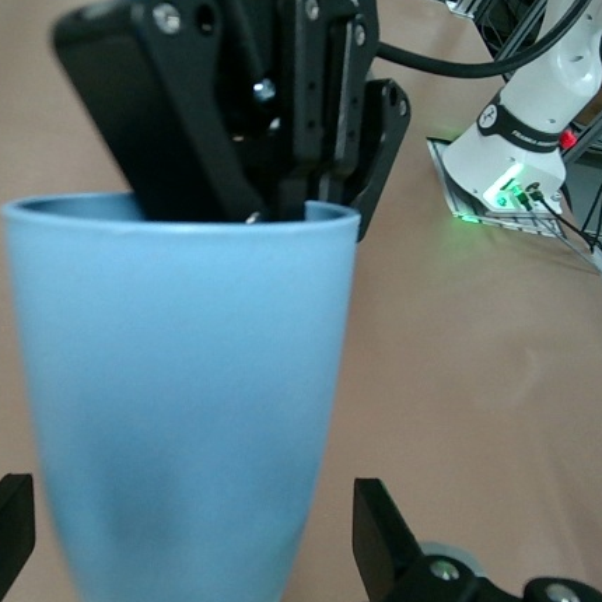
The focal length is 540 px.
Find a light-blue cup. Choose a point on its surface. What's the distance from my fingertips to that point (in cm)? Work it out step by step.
Where the fingertips would meet: pixel (195, 486), depth ≈ 16.4 cm
Light-blue cup: pixel (179, 345), depth ≈ 10.8 cm
Ahead = object depth − fingertip depth = 10.8 − 16.4 = -5.6 cm
Right of the fingertips ≈ 0.0 cm
Down from the fingertips ≈ -5.0 cm
Total distance = √(ahead² + right² + down²) = √((-5.6)² + 0.0² + (-5.0)²) = 7.5 cm
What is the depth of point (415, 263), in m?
0.790
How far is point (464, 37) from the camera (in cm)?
130.8
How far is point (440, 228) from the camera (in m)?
0.853
